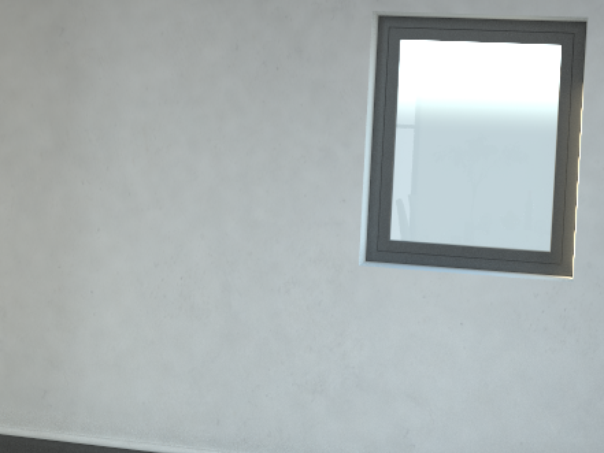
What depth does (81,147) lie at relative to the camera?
5.50 m

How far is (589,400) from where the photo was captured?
513 cm

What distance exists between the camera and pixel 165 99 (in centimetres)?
540

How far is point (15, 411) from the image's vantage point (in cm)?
564

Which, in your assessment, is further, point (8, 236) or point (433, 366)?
point (8, 236)

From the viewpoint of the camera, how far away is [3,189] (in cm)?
558

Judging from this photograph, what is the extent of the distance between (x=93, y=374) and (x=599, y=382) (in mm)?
2219

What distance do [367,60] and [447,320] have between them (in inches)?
45.7

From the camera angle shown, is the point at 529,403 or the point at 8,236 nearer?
the point at 529,403

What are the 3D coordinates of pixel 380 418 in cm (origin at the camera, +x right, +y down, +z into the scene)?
(33, 82, 531)

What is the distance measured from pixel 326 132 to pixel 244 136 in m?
0.37

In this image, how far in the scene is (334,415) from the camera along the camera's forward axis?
5.35m

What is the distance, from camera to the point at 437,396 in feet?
17.2

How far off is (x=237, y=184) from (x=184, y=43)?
0.67 m

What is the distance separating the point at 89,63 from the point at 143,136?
0.42 metres

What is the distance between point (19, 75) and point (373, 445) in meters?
2.30

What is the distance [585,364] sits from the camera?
512cm

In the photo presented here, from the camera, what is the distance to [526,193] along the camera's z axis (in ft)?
17.5

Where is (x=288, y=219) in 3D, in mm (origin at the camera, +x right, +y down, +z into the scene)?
(-61, -32, 5328)

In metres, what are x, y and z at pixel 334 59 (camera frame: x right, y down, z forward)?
(0.14, -0.73, 5.24)
